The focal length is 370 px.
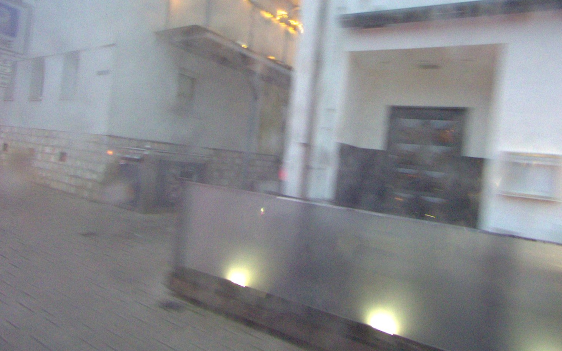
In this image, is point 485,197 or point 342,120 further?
point 342,120

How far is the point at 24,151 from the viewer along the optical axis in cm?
1072

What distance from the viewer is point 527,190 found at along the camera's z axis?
13.4 feet

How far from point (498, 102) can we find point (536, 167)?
980 mm

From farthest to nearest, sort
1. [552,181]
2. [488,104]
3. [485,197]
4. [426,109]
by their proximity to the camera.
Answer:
[426,109] → [488,104] → [485,197] → [552,181]

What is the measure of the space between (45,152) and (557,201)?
435 inches

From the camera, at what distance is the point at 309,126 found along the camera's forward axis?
527cm

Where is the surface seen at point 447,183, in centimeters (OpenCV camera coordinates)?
(251, 12, 550)

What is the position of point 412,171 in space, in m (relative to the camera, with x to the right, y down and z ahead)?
(2.07, -0.06, 5.76)

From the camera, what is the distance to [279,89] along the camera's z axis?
1279cm

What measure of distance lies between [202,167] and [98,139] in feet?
7.76

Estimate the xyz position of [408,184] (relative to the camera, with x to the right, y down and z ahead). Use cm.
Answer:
(216, 15, 617)

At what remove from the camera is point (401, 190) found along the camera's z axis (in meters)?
5.79

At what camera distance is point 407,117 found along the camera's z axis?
5.77 m

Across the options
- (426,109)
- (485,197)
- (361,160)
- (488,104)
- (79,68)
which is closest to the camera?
(485,197)

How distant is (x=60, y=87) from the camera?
950 cm

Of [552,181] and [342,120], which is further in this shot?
[342,120]

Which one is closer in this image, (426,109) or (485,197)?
(485,197)

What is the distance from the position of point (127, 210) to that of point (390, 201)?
18.2 ft

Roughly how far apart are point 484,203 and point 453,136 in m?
2.05

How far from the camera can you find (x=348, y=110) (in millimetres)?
5337

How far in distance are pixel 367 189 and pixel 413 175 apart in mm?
743

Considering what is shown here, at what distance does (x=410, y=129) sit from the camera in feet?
23.4
